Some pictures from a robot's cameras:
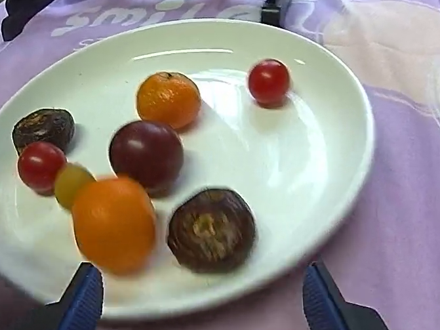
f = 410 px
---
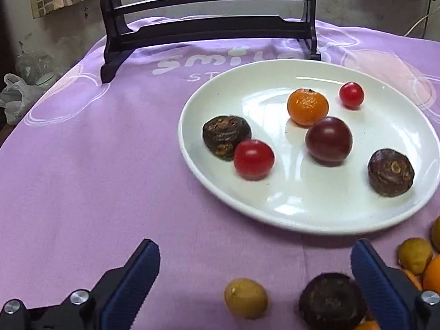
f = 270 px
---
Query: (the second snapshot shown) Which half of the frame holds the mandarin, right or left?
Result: right
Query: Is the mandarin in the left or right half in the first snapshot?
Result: left
